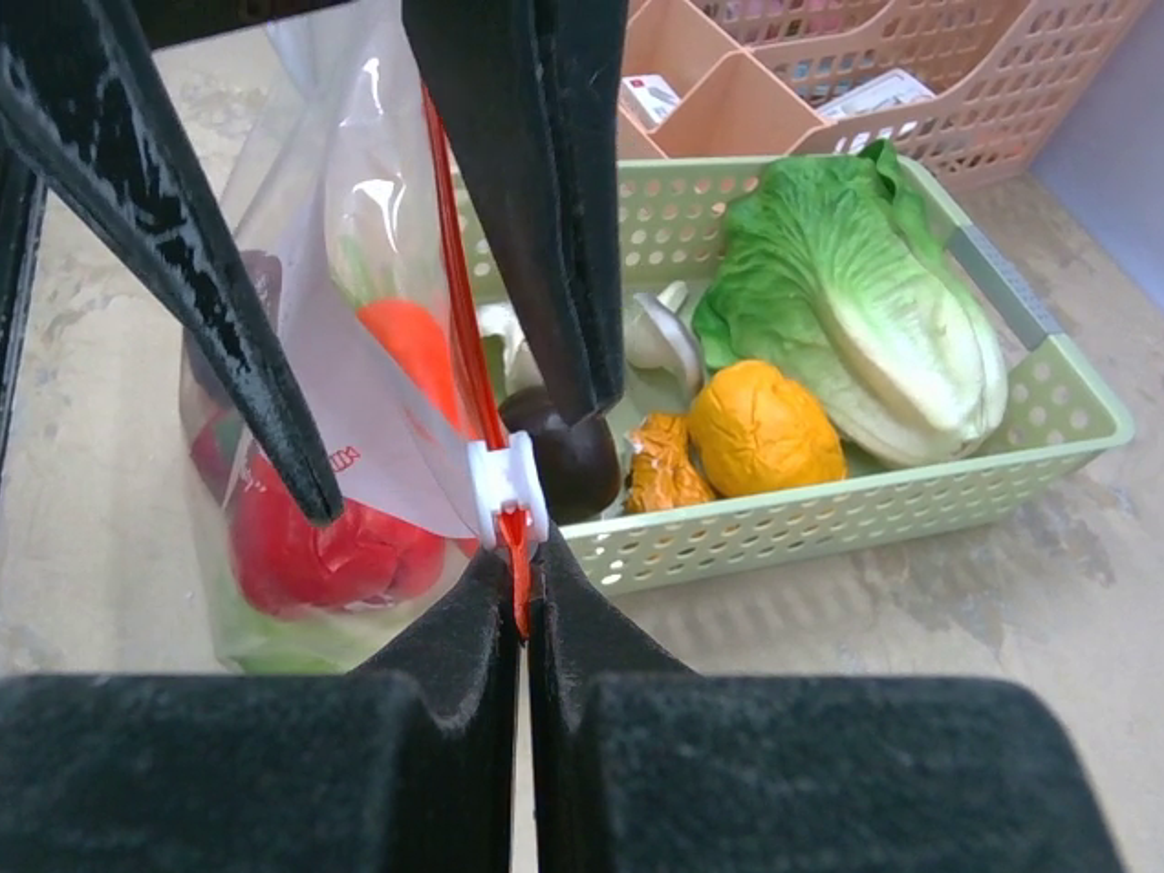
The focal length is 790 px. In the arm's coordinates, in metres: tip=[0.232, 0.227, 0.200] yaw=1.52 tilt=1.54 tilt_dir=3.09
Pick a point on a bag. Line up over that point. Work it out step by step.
Bag: pixel (319, 590)
Going straight down, the gripper lands at: (522, 533)
Error right in the image ≈ -0.045 m
Error up in the image ≈ 0.011 m (measured in the arm's xy plane; from this camera angle, the point appears below the landing spot)
Image right, in the arm's axes = (cos(yaw), sin(yaw)) = (cos(1.52), sin(1.52)) = (0.051, 0.999)
Image up, in the arm's axes = (-sin(yaw), cos(yaw)) = (-0.999, 0.051)
Move = error right * image right + error up * image up = -0.045 * (0.051, 0.999) + 0.011 * (-0.999, 0.051) = (-0.013, -0.044) m
New position = tip + move = (0.232, 0.227) + (-0.013, -0.044) = (0.219, 0.183) m
Distance to move = sqrt((-0.013)^2 + (-0.044)^2) = 0.046 m
Already lined up (within 0.02 m)? 0.046 >= 0.02, so no
